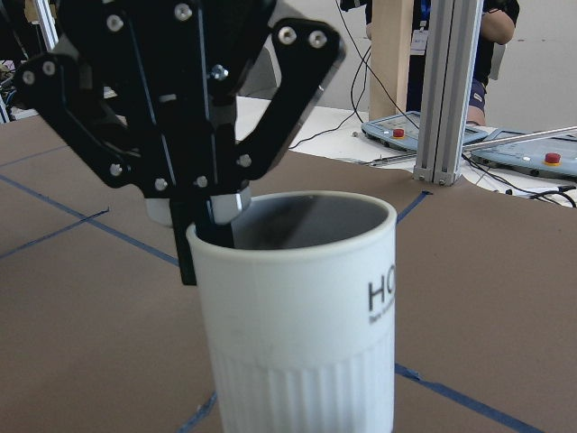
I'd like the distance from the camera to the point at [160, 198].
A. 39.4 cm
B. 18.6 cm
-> B
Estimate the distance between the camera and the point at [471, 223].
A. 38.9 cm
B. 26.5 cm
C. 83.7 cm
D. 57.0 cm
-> D
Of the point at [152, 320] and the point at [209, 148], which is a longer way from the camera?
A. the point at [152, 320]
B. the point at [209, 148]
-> A
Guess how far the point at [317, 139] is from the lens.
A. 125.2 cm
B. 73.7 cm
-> A
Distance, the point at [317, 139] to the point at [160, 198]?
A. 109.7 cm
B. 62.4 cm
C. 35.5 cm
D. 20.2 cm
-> A
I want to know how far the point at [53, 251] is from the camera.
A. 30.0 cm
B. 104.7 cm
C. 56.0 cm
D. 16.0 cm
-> C
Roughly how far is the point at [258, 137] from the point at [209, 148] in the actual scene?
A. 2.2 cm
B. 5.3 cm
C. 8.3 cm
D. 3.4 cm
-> A
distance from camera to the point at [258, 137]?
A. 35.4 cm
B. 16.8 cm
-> B
